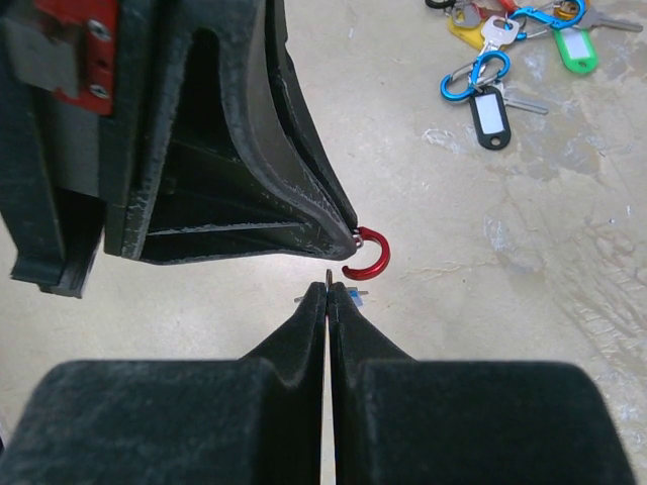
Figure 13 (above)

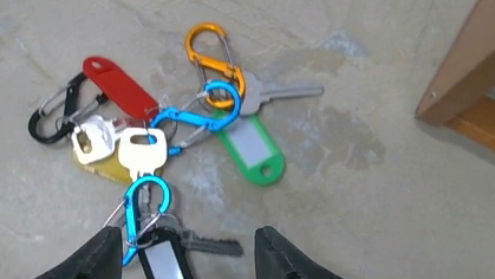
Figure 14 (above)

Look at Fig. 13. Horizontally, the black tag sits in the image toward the right.
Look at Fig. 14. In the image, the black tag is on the left.
